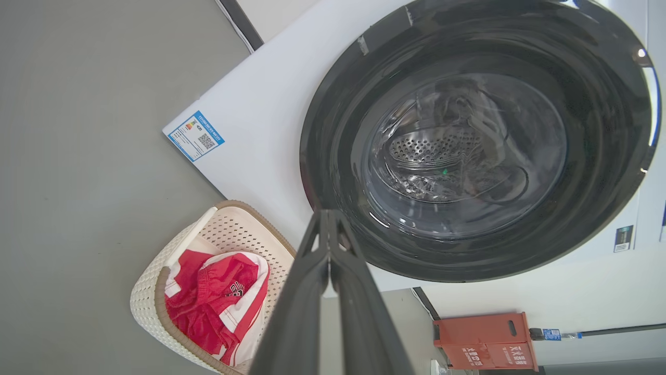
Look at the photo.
- Distance of the spot at pixel (600, 89) from the lens? A rough figure will do.
- Roughly 31 centimetres
- Which lies at the greater depth: the spot at pixel (140, 223) or the spot at pixel (593, 66)?
- The spot at pixel (140, 223)
- Could you estimate how far the spot at pixel (315, 139) is from the camera? A rough figure will do.
- Roughly 42 centimetres
- How far is the spot at pixel (140, 223) from the spot at pixel (589, 105)? A rough figure will do.
- Roughly 71 centimetres
